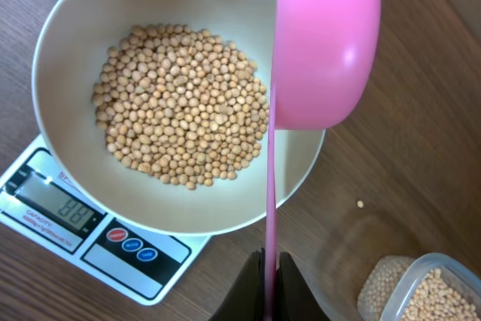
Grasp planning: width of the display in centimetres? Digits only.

2.0

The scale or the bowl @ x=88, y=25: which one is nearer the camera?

bowl

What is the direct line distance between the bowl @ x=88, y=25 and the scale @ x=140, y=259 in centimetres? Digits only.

17.5

